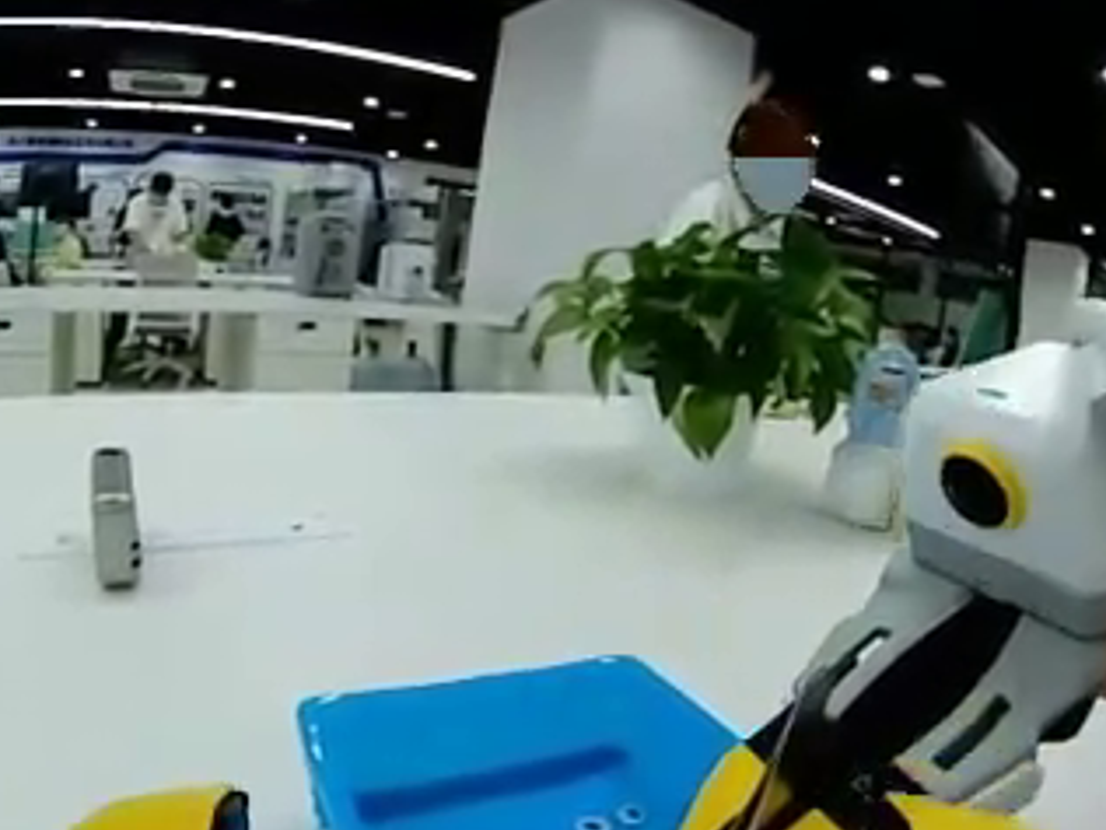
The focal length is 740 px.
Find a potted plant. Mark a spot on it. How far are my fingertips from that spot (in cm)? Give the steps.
Where the fingertips would meet: pixel (592, 786), depth: about 11.6 cm
Potted plant: pixel (733, 323), depth: about 70.9 cm
Ahead = object depth - fingertip depth = 70.9 - 11.6 = 59.3 cm
Right of the fingertips: about 15.5 cm
Down from the fingertips: about -17.4 cm
Straight-line distance = sqrt(ahead^2 + right^2 + down^2) = sqrt(59.3^2 + 15.5^2 + (-17.4)^2) = 63.7 cm
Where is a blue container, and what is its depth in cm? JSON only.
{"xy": [453, 793], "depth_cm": 30.0}
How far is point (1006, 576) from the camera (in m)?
0.17
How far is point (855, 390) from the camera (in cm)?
77.7
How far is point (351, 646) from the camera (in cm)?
41.9
